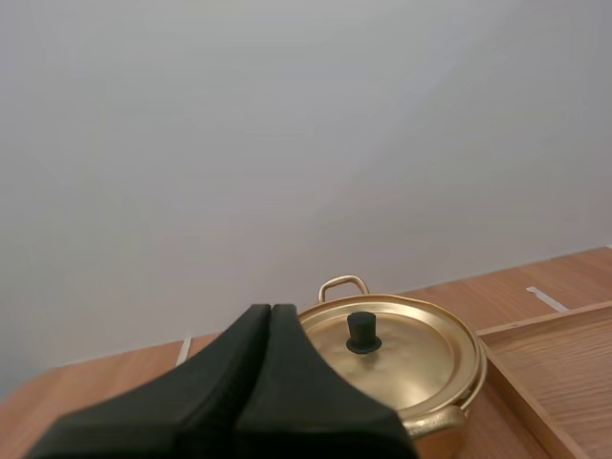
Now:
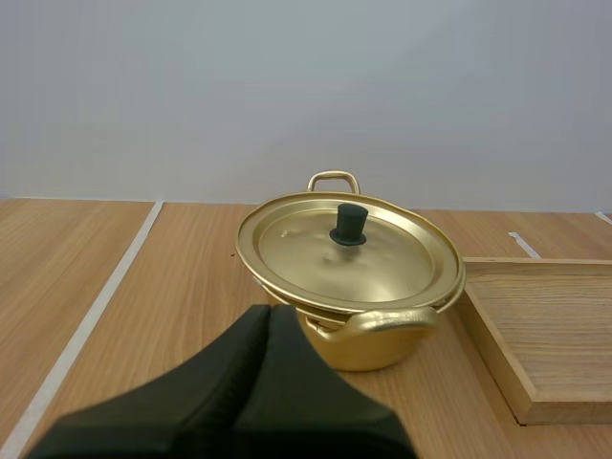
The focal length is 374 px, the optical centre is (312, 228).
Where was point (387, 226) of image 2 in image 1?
[400, 319]
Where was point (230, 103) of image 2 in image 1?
[235, 236]
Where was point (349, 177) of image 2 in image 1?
[355, 279]
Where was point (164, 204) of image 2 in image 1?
[193, 339]
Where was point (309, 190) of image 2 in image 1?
[320, 302]
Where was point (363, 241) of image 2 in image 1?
[379, 345]
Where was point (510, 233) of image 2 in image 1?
[528, 289]
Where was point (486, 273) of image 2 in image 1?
[513, 339]
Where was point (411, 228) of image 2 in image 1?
[423, 316]
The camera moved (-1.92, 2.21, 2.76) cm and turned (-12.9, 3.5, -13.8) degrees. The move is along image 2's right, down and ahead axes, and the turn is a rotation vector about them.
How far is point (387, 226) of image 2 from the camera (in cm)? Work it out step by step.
Match in image 1: (400, 319)
Lens distortion: small
Corrected for the turn = (400, 319) rotated by (12.9, -3.5, 13.8) degrees = (361, 248)
Disparity in x = 361 - 387 = -26 px
Pixels from centre = 361 - 312 = 49 px
Depth = (focal length · move right - pixels from centre · move ahead) / disparity = (374 · (-1.92) - 49 · 2.76) / (-26) = (-718.08 - 135.24) / (-26) = -853.32 / (-26) = 32.8 cm
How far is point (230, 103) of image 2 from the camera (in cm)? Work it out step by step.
Match in image 1: (235, 236)
Lens distortion: small
Corrected for the turn = (235, 236) rotated by (12.9, -3.5, 13.8) degrees = (219, 129)
Disparity in y = 129 - 103 = 26 px
Pixels from centre = 129 - 228 = -99 px
Depth = (focal length · move down - pixels from centre · move ahead) / disparity = (374 · 2.21 - (-99) · 2.76) / 26 = (826.54 - (-273.24)) / 26 = 1099.78 / 26 = 42.3 cm
